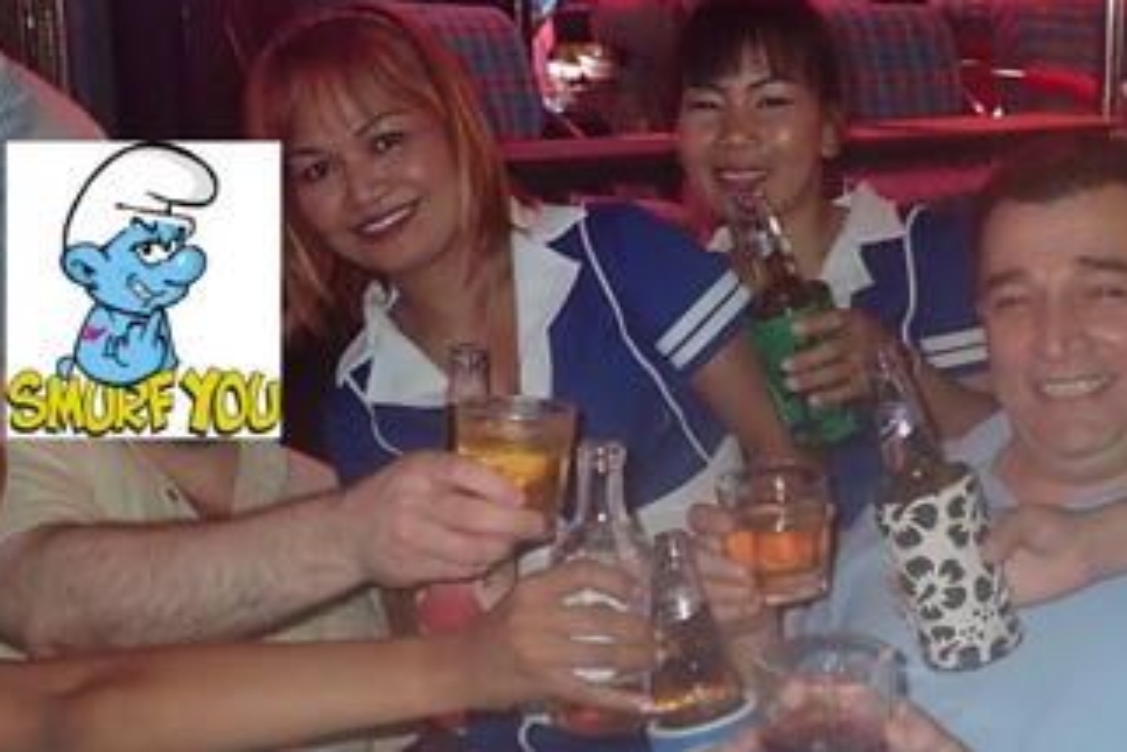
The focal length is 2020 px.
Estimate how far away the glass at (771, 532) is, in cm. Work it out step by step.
Edge pixels: (780, 459), (780, 609)
Actual size ≈ 9.9 cm
Size in the image = 609 - 459 = 150 px
Distance = focal length · actual size / size in the image = 2020 · 9.9 / 150 = 133.3 cm
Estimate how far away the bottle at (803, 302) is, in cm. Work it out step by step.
Edge pixels: (751, 192), (827, 450)
Actual size ≈ 21.3 cm
Size in the image = √((827 - 751)² + (450 - 192)²) = 269 px
Distance = focal length · actual size / size in the image = 2020 · 21.3 / 269 = 159.9 cm
